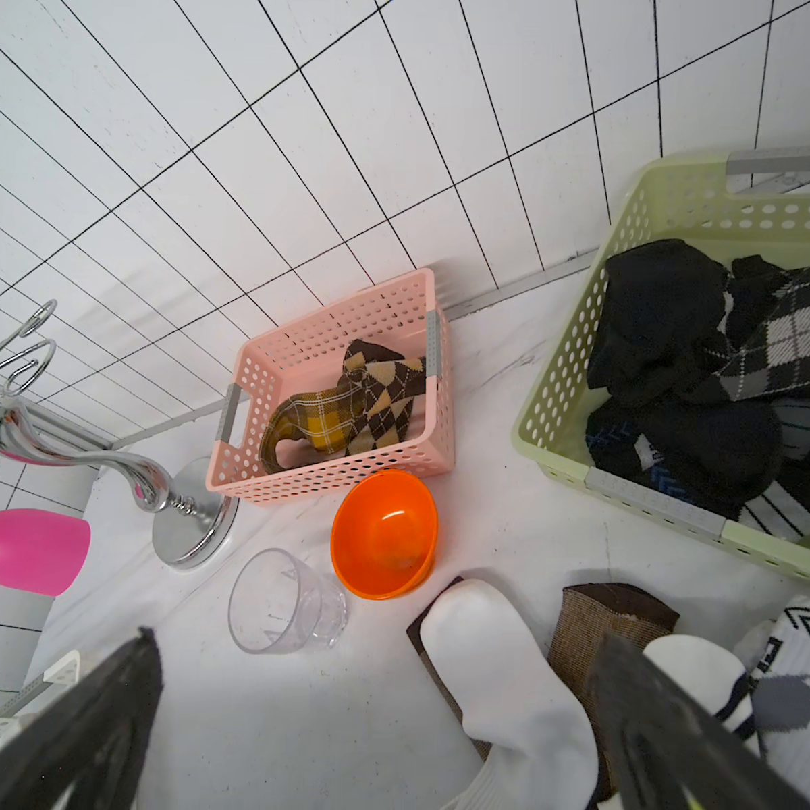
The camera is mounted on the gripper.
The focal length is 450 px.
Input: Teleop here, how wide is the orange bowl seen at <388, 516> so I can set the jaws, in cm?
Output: about 10.0 cm
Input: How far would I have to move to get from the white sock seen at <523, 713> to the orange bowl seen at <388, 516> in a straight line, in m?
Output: about 0.199 m
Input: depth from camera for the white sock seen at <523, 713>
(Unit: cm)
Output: about 29.8 cm
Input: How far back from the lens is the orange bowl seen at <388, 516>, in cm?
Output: about 45.7 cm
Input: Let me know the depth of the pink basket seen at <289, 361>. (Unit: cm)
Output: about 65.6 cm
